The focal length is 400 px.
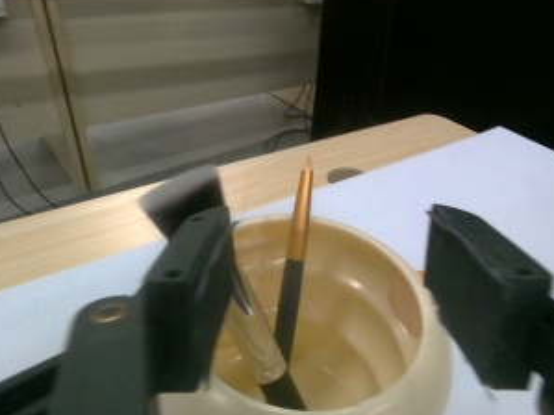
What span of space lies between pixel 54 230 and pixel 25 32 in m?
1.034

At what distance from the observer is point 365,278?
15.9cm

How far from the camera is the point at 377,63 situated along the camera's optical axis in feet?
4.406

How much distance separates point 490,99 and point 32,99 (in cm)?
126.2

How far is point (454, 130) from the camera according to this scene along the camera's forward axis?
0.540 m

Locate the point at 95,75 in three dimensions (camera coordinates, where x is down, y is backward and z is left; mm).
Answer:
(-410, -1262, 560)

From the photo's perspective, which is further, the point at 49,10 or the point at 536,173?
the point at 49,10

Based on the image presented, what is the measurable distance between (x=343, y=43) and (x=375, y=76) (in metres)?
0.186

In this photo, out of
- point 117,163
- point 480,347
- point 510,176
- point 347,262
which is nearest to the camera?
point 480,347

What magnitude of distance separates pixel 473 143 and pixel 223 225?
453 mm

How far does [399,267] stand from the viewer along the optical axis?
0.143 metres

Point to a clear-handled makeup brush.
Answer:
[256,332]

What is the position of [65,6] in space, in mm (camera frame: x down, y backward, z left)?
(-555, -1127, 582)

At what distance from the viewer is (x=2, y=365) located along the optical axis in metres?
0.203

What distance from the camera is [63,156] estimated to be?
136.1 cm

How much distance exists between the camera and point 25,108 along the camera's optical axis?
3.861 ft

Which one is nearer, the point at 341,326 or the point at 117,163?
the point at 341,326

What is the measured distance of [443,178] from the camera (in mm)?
394
